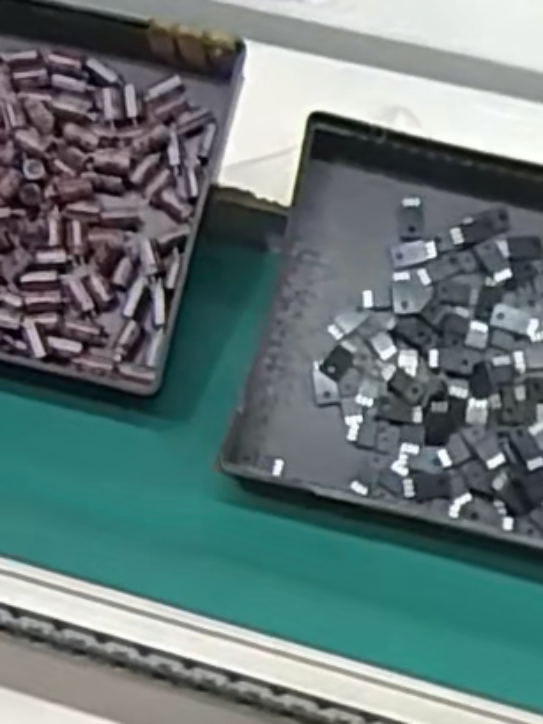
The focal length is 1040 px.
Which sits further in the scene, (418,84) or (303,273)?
(418,84)

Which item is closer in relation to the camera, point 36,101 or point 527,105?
point 36,101

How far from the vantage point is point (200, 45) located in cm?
46.5

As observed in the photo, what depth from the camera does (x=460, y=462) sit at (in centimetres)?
45.4

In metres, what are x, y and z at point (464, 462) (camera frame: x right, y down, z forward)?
(0.082, 0.043, 0.454)

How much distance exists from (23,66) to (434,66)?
1.258 ft

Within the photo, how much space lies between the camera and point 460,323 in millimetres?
468

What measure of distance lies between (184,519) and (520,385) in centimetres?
16.0

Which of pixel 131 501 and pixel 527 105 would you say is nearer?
pixel 131 501

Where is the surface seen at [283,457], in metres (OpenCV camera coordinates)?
(0.005, 0.042, 0.457)

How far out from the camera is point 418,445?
45.7 cm

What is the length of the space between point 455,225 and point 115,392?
0.567ft

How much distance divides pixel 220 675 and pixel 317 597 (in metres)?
0.06

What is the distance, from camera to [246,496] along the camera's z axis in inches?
18.14

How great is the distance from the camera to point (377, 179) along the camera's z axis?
49.4 cm

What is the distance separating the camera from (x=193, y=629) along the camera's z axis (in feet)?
1.39

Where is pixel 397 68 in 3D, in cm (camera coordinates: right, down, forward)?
(9.4, -22.1, 78.0)

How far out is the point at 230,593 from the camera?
45.9 cm

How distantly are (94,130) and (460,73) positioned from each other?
0.39 m

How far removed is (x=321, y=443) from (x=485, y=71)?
0.43 m

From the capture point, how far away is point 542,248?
477 millimetres
